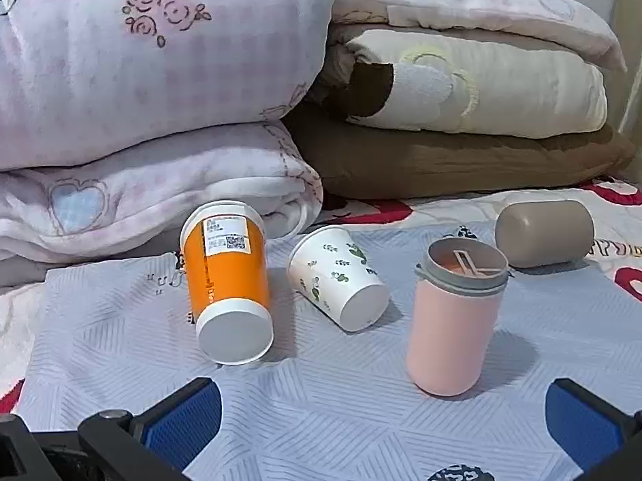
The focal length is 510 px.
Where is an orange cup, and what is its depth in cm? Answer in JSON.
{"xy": [227, 283], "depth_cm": 38.1}
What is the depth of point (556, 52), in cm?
77.1
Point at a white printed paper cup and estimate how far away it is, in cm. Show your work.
Pixel: (338, 287)
Edge pixels: (300, 243), (383, 312)
Span in pixels = sqrt((383 - 300)^2 + (312 - 243)^2) = 108 px
True span: about 9.8 cm
Distance = focal length * true span / span in pixels = 510 * 9.8 / 108 = 46.3 cm
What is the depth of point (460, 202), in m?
0.784
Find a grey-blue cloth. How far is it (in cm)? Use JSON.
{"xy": [344, 428], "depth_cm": 35.1}
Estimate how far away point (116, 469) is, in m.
0.071
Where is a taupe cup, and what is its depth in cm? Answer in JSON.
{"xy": [542, 233], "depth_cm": 55.3}
